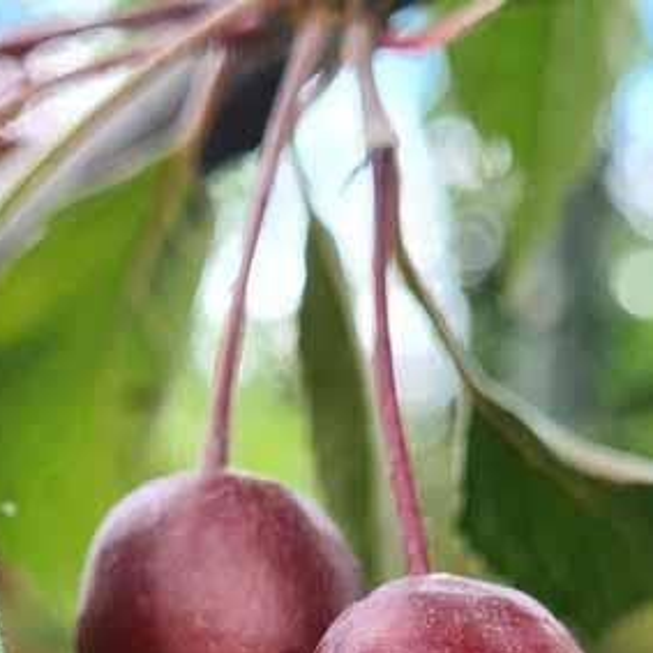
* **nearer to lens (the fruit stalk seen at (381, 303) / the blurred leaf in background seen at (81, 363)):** fruit stalk
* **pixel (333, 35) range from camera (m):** 0.190
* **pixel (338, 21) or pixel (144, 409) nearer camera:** pixel (338, 21)
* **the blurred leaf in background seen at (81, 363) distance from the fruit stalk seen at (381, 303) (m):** 0.074
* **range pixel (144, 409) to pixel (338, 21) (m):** 0.062
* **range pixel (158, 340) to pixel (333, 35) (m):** 0.053
